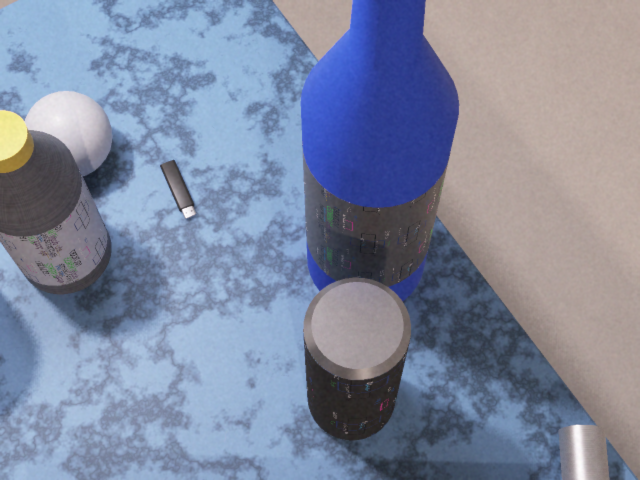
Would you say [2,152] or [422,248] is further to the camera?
[422,248]

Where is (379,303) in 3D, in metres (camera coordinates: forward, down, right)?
(0.498, 0.031, 0.029)

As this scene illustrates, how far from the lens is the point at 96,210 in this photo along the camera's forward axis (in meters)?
0.617

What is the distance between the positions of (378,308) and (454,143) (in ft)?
3.030

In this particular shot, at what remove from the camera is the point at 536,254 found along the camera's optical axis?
1.323m

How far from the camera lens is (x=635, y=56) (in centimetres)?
144.9

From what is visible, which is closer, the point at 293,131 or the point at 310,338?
the point at 310,338

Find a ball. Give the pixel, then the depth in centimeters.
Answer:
(74,126), 63.4 centimeters

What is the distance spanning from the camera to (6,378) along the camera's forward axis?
0.622m

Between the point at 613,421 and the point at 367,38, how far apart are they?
3.058 ft

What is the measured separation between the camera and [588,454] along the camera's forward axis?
0.575 m

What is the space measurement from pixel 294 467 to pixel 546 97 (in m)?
0.949

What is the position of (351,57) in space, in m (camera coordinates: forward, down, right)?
(0.437, -0.079, 0.014)

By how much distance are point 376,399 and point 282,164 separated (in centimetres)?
21.3

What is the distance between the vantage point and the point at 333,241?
55.6 centimetres

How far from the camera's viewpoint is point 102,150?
65.1 centimetres

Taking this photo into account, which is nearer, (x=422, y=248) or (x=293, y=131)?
(x=422, y=248)

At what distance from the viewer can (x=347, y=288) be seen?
502mm
